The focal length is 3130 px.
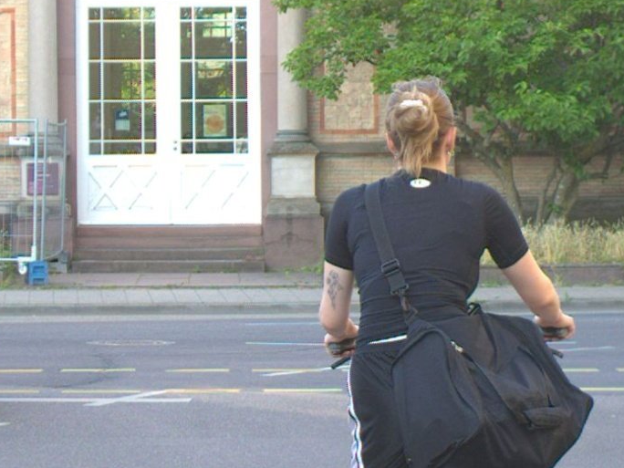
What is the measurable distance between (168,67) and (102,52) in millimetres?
989

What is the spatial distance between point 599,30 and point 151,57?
711cm

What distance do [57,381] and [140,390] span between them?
1.10 m

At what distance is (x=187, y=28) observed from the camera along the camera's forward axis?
45090 millimetres

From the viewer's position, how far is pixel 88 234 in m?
43.9

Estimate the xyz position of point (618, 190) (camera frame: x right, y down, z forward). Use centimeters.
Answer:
(438, -62, 4490)

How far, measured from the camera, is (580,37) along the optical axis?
130 ft

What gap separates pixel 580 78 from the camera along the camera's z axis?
4050cm

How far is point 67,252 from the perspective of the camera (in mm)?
40464

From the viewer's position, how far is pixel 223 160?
4513 centimetres

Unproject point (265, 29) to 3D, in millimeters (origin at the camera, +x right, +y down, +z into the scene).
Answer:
(-667, -2937, 45164)

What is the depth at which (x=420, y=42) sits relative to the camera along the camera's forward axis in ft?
147

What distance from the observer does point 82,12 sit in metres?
44.4

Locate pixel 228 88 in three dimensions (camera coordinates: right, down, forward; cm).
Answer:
(-120, -210, 4514)

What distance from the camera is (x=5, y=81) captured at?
44.7 meters
